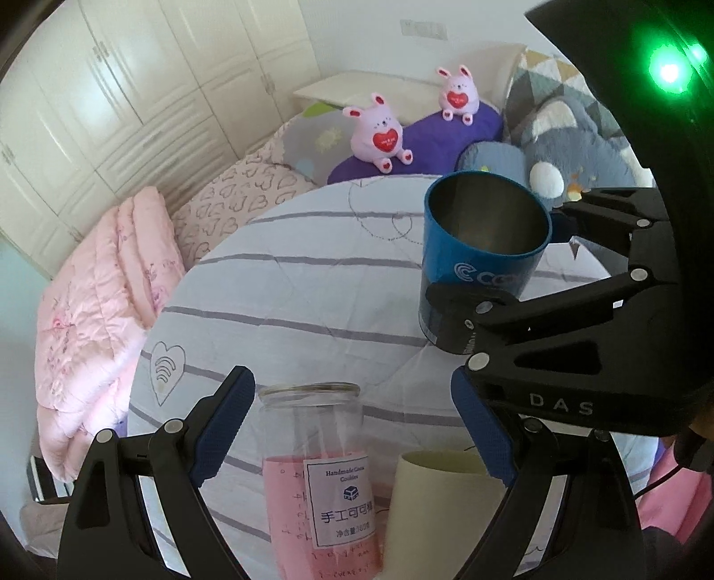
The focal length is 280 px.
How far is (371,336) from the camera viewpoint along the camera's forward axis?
0.214 m

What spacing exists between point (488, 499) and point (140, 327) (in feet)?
2.405

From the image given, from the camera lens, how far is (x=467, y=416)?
0.283 ft

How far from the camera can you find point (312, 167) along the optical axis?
95.5 cm

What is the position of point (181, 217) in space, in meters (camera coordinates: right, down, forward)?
(-0.822, -0.368, 1.123)

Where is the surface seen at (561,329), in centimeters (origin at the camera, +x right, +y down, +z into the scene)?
(7.1, 1.2, 7.2)

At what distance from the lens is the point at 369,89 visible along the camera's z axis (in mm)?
1034

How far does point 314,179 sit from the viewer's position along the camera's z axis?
957 mm

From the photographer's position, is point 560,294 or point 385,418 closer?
point 560,294

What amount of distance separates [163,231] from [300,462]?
0.999m

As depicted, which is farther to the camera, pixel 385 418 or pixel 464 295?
pixel 385 418

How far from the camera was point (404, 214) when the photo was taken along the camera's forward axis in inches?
10.56

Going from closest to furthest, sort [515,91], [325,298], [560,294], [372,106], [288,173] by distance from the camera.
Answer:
[560,294], [325,298], [372,106], [515,91], [288,173]

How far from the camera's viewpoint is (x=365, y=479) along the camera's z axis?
0.129m

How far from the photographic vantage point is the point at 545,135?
0.474 metres

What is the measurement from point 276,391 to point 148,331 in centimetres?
60.2

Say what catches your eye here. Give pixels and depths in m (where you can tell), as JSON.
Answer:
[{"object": "round striped table", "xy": [289, 286], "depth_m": 0.252}, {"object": "pink quilt", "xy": [93, 321]}, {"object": "glass jar", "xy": [316, 472]}, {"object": "cream paper cup", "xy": [436, 513], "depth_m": 0.094}, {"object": "blue metal cup", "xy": [481, 264], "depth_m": 0.104}]

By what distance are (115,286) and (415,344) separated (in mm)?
865
